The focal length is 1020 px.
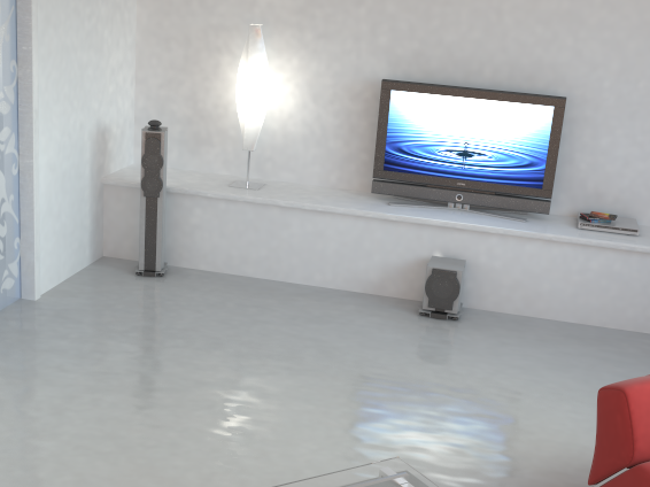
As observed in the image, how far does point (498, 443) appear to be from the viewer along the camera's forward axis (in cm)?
546

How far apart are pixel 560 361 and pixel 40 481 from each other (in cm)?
354

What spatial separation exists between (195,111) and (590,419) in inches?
163

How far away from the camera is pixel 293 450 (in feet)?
17.1

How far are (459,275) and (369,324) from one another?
2.44ft

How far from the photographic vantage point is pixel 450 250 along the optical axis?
7.54 m

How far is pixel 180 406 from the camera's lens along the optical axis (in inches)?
221

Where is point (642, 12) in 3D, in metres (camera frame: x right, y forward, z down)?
(2.27, 7.42, -1.66)

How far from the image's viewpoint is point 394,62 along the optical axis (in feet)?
25.9

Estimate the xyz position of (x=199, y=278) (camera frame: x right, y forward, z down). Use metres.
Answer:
(-0.97, 7.80, 0.27)

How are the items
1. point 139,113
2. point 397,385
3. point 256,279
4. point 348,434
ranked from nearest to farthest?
1. point 348,434
2. point 397,385
3. point 256,279
4. point 139,113

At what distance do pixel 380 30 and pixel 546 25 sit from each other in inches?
48.3

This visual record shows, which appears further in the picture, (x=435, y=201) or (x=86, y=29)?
(x=435, y=201)

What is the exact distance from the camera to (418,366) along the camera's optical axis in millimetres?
6426

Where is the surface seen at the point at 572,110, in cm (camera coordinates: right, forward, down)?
(185, 770, -99)

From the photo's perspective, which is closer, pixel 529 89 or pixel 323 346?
pixel 323 346

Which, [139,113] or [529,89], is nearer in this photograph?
[529,89]

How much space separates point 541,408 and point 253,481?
196 centimetres

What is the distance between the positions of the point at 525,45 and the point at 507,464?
3593 mm

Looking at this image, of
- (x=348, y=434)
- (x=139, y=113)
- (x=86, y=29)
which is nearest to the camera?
(x=348, y=434)

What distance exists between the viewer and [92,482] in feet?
15.5

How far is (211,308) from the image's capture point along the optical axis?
717 centimetres

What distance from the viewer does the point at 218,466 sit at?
16.3 feet
